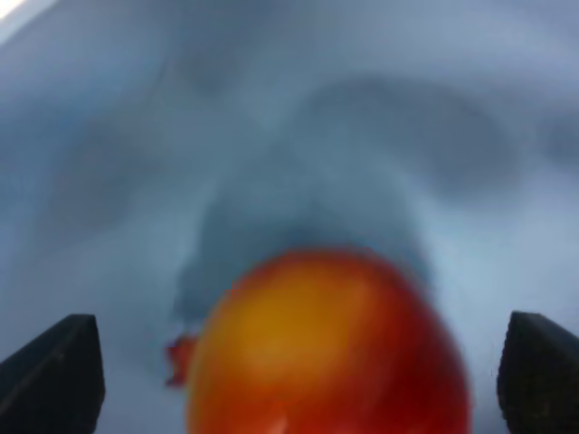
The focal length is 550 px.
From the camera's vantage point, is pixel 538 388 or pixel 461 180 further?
pixel 461 180

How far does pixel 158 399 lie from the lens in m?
0.184

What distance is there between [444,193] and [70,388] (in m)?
0.117

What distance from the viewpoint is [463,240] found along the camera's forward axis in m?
0.172

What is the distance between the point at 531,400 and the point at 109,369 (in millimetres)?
128

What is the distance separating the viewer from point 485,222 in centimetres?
17.0

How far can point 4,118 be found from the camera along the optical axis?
5.60 inches

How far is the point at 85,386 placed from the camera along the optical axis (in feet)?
0.366

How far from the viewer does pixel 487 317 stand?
0.577ft

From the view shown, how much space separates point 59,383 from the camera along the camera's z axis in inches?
3.93

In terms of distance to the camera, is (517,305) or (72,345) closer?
(72,345)

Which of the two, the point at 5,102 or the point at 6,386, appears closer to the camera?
the point at 6,386

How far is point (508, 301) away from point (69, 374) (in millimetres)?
130

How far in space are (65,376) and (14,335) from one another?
77 mm

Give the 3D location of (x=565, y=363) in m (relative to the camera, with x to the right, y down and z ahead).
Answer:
(0.048, 0.025, 0.097)

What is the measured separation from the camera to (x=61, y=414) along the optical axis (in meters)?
0.101

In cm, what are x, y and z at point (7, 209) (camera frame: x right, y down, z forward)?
(-8.0, -0.2, 15.6)
